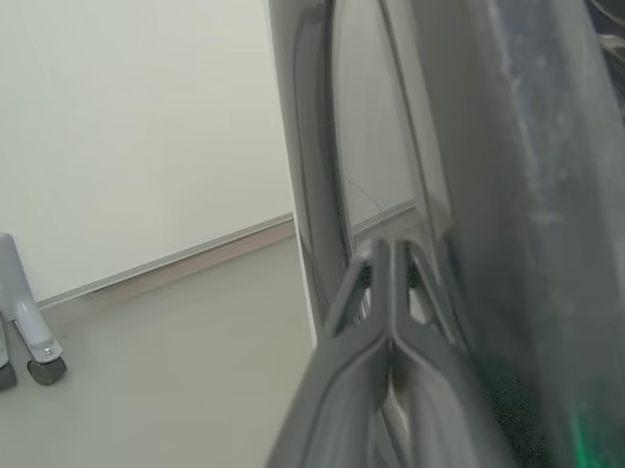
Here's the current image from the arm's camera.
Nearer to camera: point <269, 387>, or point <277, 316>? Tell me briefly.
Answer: Going with point <269, 387>.
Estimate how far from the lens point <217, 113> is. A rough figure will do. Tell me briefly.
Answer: Depth: 1.11 m.
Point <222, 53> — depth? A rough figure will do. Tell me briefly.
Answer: Depth: 1.08 m.
